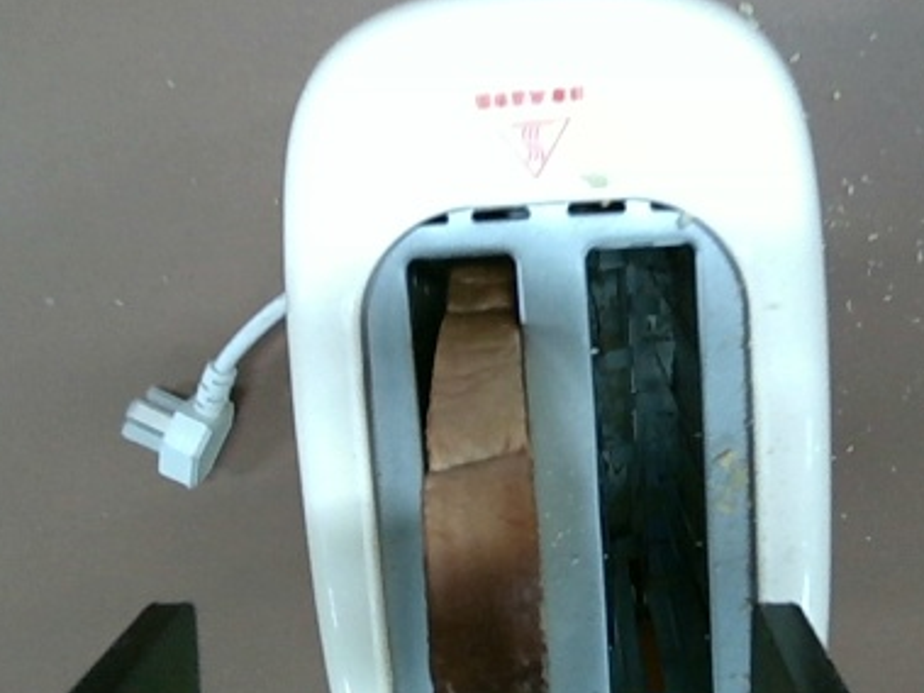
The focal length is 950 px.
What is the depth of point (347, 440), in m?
0.22
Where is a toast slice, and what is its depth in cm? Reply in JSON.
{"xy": [479, 550], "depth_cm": 15.4}
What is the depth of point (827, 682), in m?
0.12
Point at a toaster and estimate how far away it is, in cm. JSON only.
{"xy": [554, 86], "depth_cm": 21.0}
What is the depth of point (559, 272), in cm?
22.1
